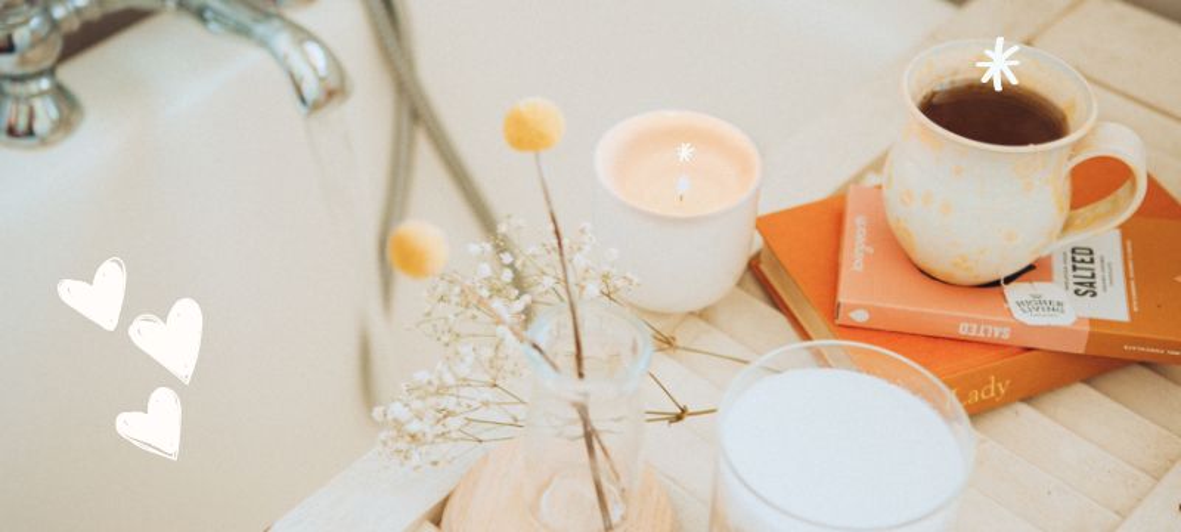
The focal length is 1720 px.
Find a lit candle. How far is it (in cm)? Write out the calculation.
Location: (678, 206)
Opposite edges: (668, 111), (688, 309)
Size in the image = √((688 − 668)² + (309 − 111)²) = 199 px
Actual size ≈ 10.0 cm
Distance from the camera = focal length × actual size ÷ size in the image = 1720 × 10.0 ÷ 199 = 86.4 cm
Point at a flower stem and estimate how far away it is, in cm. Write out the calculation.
Location: (563, 268)
Opposite edges: (539, 152), (583, 377)
Size in the image = √((583 − 539)² + (377 − 152)²) = 229 px
Actual size ≈ 9.6 cm
Distance from the camera = focal length × actual size ÷ size in the image = 1720 × 9.6 ÷ 229 = 72.1 cm
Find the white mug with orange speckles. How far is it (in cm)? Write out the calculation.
Location: (998, 182)
Opposite edges: (886, 203), (1137, 138)
Size in the image = √((1137 − 886)² + (203 − 138)²) = 259 px
Actual size ≈ 12.5 cm
Distance from the camera = focal length × actual size ÷ size in the image = 1720 × 12.5 ÷ 259 = 83.0 cm
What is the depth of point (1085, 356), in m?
0.863
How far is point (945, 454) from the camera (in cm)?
71.6
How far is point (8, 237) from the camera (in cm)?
111.6
